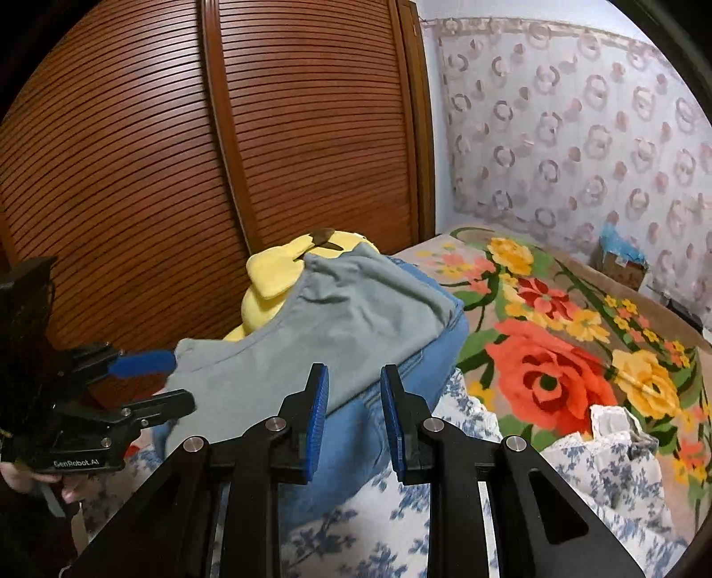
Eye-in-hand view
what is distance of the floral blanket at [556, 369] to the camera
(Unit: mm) 525 millimeters
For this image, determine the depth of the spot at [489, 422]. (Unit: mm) 234 millimeters
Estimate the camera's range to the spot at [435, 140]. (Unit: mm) 1690 millimeters
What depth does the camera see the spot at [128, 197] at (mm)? 477 millimeters
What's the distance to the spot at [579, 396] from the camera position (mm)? 445 millimeters
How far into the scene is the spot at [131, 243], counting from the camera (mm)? 531 millimeters
